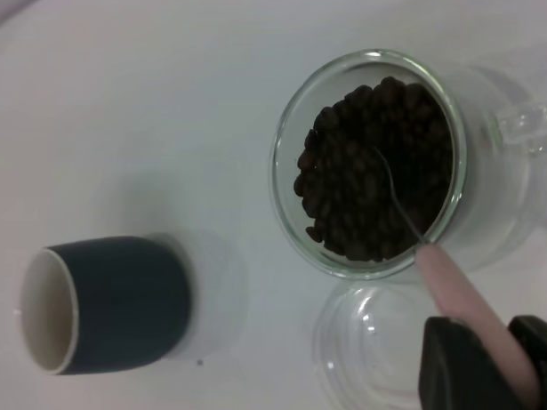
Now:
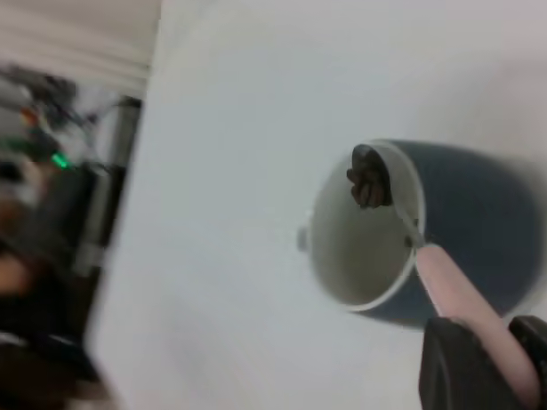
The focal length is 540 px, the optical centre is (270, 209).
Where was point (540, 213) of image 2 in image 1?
[182, 270]
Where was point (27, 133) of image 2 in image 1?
out of view
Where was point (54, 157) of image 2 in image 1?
out of view
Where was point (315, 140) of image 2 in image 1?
[47, 242]
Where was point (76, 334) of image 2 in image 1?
out of view
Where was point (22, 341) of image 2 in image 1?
out of view
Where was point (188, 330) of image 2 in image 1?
out of view
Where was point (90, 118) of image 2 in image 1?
out of view
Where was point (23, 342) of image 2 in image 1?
out of view
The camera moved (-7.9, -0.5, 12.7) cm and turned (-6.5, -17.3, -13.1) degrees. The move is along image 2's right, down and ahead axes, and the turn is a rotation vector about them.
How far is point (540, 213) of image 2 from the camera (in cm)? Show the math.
Same point in image 1: (182, 270)
Lens distortion: small
Without the rotation = (182, 270) rotated by (6.5, 17.3, 13.1) degrees = (341, 206)
Parallax in x = 341 - 540 = -199 px
Pixels from centre = 341 - 270 = 71 px
Depth = (focal length × move right - pixels from centre × move ahead) / parallax = (540 × (-7.9) - 71 × 12.7) / (-199) = (-4266 - 901.7) / (-199) = -5167.7 / (-199) = 26.0 cm
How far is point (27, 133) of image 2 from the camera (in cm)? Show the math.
Same point in image 1: out of view, so can't triangulate
Depth by eye ≈ 219.2 cm
